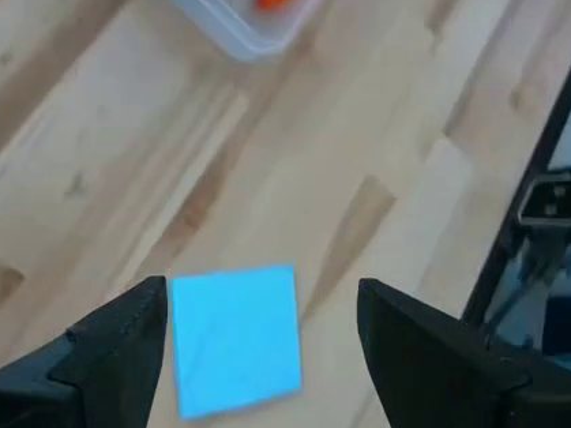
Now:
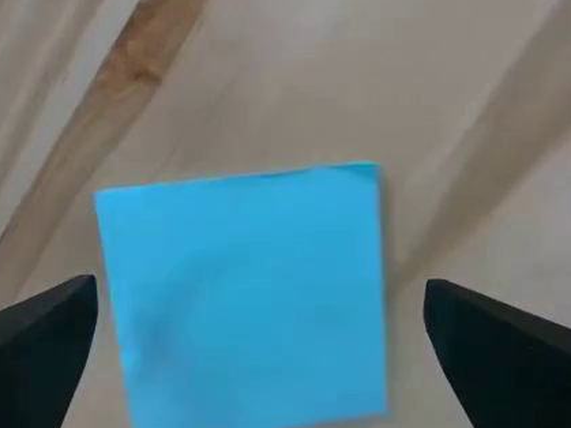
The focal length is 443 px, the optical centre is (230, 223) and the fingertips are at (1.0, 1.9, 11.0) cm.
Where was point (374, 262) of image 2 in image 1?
[293, 314]
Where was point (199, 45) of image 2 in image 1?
[217, 211]
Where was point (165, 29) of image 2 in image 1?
[202, 202]
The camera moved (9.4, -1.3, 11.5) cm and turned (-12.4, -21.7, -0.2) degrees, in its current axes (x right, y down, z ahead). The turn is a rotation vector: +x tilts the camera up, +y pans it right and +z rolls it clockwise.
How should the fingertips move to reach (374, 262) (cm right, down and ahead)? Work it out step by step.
Match in image 1: (293, 314)
Lens distortion: small
Corrected for the turn = (293, 314) rotated by (12.4, 21.7, 0.2) degrees = (480, 222)
Shift in x = 480 - 374 = 106 px
Pixels from centre = 480 - 230 = 250 px
Depth = (focal length · move right - pixels from centre · move ahead) / shift = (443 · 9.4 - 250 · 11.5) / 106 = (4164.2 - 2875) / 106 = 1289.2 / 106 = 12.2 cm
Right of the camera = (x - centre x) · depth / focal length = (374 - 230) · 12.2 / 443 = 4.0 cm
Down from the camera = (y - centre y) · depth / focal length = (262 - 223) · 12.2 / 443 = 1.1 cm
From the fingertips = (right, down, depth) - fingertips = (4.0, 1.1, 12.2) - (1.0, 1.9, 11.0) = (3.0, -0.8, 1.2) cm
Is that point where the fingertips would close? maybe
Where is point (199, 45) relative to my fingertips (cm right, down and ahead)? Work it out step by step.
Match in image 1: (217, 211)
Lens distortion: small
Corrected for the turn = (217, 211) rotated by (12.4, 21.7, 0.2) degrees = (395, 108)
Shift in x = 395 - 199 = 196 px
Pixels from centre = 395 - 230 = 165 px
Depth = (focal length · move right - pixels from centre · move ahead) / shift = (443 · 9.4 - 165 · 11.5) / 196 = (4164.2 - 1897.5) / 196 = 2266.7 / 196 = 11.6 cm
Right of the camera = (x - centre x) · depth / focal length = (199 - 230) · 11.6 / 443 = -0.8 cm
Down from the camera = (y - centre y) · depth / focal length = (45 - 223) · 11.6 / 443 = -4.7 cm
From the fingertips = (right, down, depth) - fingertips = (-0.8, -4.7, 11.6) - (1.0, 1.9, 11.0) = (-1.8, -6.6, 0.6) cm
Is that point where the fingertips would close? no
